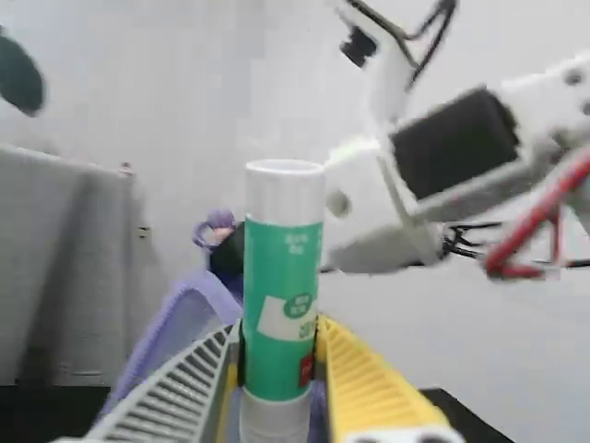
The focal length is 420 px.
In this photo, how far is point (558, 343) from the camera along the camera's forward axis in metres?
0.658

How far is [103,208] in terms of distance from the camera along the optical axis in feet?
2.199

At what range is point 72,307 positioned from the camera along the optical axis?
25.99 inches

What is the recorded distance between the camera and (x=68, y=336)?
663 mm

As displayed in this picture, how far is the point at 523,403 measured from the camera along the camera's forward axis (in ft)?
2.245

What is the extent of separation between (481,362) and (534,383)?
0.283 ft

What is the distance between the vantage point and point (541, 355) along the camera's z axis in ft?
2.209

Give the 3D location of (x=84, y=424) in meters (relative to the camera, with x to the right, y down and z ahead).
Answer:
(-0.201, 0.207, 0.419)

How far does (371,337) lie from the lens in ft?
3.053

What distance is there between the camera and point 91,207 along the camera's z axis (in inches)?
25.78

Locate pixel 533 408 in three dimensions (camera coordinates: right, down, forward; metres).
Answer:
(0.398, 0.307, 0.672)

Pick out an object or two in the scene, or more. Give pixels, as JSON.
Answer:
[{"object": "glue stick", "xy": [282, 296]}]
